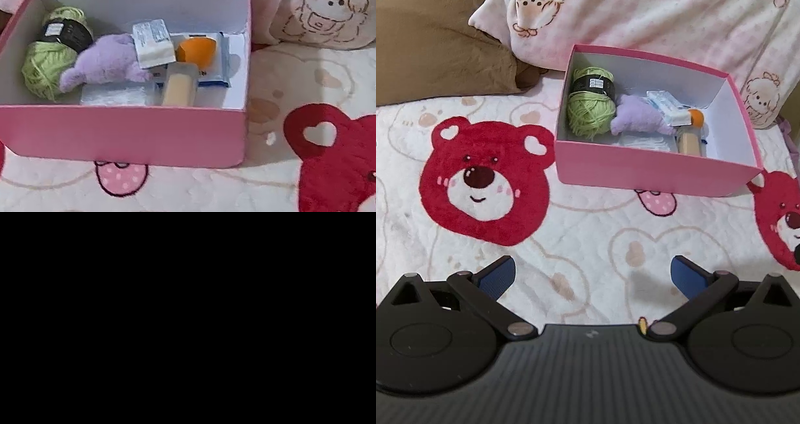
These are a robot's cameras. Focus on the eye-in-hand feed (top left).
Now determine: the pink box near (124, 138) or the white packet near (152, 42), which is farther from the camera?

the white packet

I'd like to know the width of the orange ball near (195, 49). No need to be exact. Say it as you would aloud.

four centimetres

